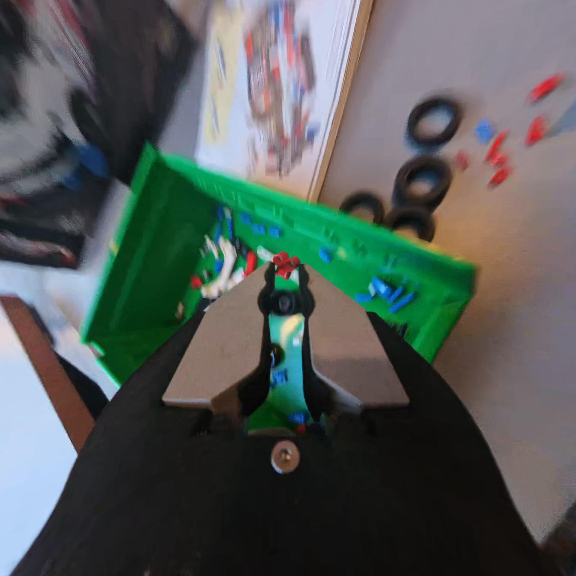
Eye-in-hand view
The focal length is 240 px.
1. What's nearer the camera in this picture, point (184, 304) or the green bin seen at (149, 249)?
The green bin seen at (149, 249).
2. What's the camera's distance to point (7, 146)?
31 centimeters.
3. Could you estimate how far point (429, 10) is from the camera?
23 centimeters.
4. Distance of point (122, 59) from the lens?
35 centimeters.
5. camera to point (498, 226) distance pls
20 centimeters.
